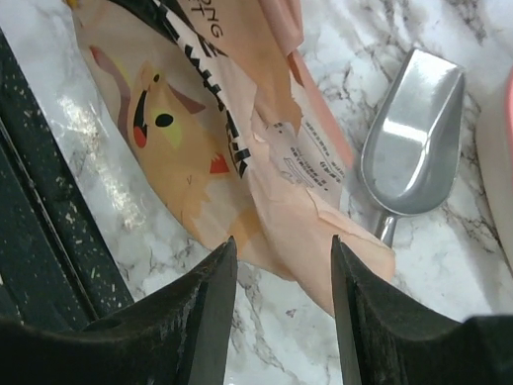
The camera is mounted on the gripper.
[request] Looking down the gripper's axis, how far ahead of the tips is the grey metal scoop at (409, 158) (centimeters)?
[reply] 16.8
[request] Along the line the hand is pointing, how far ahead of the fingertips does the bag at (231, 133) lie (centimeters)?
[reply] 4.3
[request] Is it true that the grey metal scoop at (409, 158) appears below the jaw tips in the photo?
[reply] no
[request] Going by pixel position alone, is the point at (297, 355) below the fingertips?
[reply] yes
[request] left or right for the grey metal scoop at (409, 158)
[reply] right
